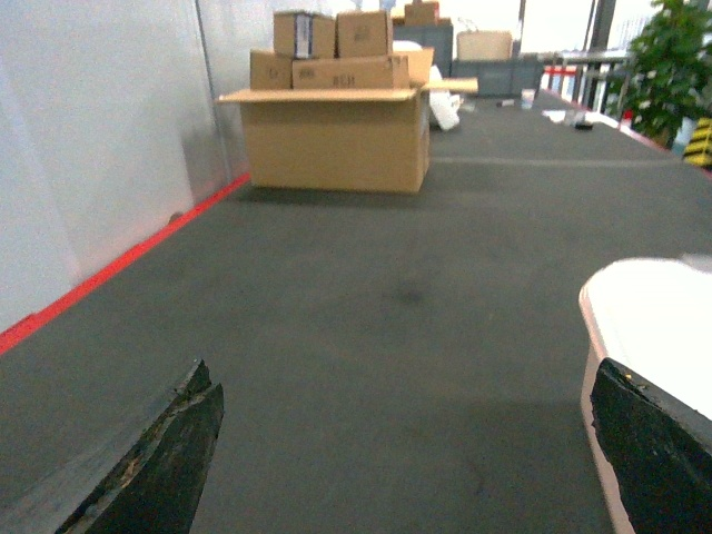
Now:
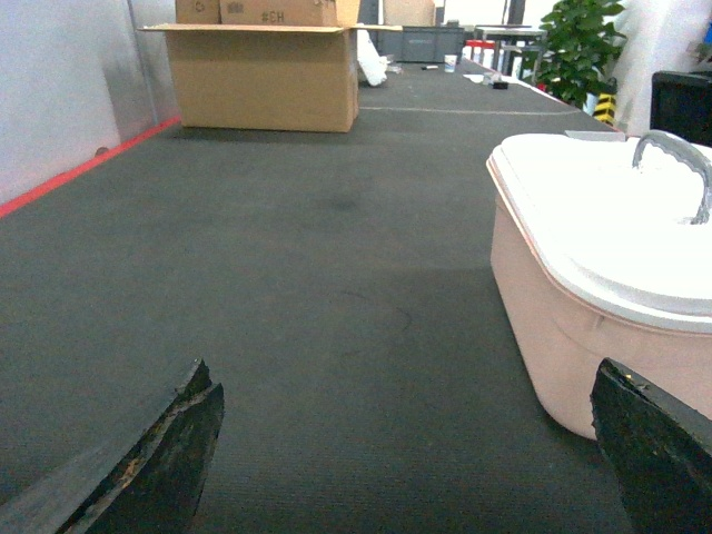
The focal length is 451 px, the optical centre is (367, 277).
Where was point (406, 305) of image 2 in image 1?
[477, 457]
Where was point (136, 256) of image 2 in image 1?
[191, 361]
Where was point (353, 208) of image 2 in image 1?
[419, 301]
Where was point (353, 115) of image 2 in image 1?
[423, 173]
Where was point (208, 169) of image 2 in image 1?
[273, 243]
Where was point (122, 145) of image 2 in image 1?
[194, 209]
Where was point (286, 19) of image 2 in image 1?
[357, 81]
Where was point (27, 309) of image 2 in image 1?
[79, 431]
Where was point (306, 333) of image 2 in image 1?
[360, 493]
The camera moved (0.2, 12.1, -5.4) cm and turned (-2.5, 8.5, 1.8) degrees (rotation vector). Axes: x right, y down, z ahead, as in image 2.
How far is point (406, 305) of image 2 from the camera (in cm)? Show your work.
Match in image 1: (477, 457)
Lens distortion: small
With the camera's turn undone = (477, 457) rotated by (2.5, -8.5, -1.8) degrees = (412, 428)
Disparity in y = 428 - 305 = 123 px
Pixels from centre = 428 - 277 = 151 px
Depth = (focal length × move down - pixels from centre × move ahead) / disparity = (451 × 12.1 - 151 × (-5.4)) / 123 = (5457.1 - (-815.4)) / 123 = 6272.5 / 123 = 51.0 cm
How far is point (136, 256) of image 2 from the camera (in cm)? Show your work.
Match in image 1: (191, 361)
Lens distortion: small
With the camera's turn undone = (191, 361) rotated by (2.5, -8.5, -1.8) degrees = (113, 353)
Disparity in y = 353 - 256 = 97 px
Pixels from centre = 353 - 277 = 76 px
Depth = (focal length × move down - pixels from centre × move ahead) / disparity = (451 × 12.1 - 76 × (-5.4)) / 97 = (5457.1 - (-410.4)) / 97 = 5867.5 / 97 = 60.5 cm
